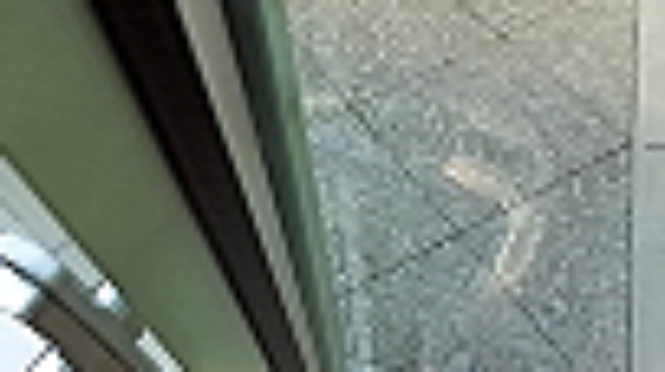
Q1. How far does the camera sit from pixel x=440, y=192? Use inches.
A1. ~50.3 inches.

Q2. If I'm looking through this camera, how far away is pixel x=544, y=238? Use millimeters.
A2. ~1200 millimeters.

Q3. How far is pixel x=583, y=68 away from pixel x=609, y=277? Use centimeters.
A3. ~52.4 centimeters.

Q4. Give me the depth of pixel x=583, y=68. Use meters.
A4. ~1.398 meters.

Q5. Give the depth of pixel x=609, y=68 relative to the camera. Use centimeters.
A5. ~139.6 centimeters.

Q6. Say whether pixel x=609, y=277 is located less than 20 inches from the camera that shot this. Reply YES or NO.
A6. NO.

